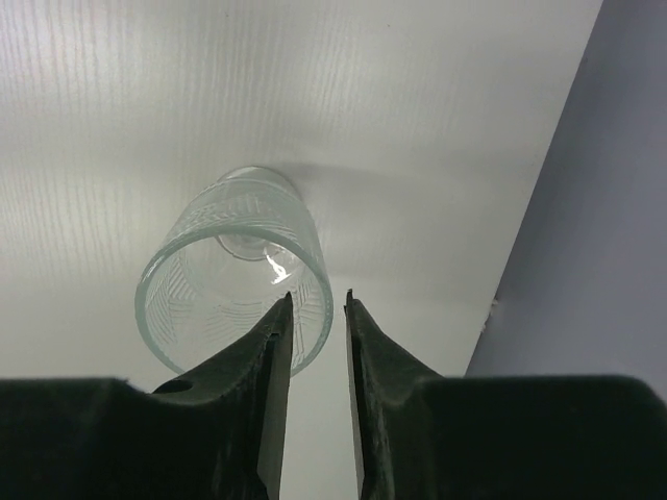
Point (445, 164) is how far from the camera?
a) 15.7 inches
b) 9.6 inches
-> b
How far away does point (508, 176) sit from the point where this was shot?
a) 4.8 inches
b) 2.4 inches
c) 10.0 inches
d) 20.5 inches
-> c
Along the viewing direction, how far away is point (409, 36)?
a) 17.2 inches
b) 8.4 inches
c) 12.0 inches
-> b
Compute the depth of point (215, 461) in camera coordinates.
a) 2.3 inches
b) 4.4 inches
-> a
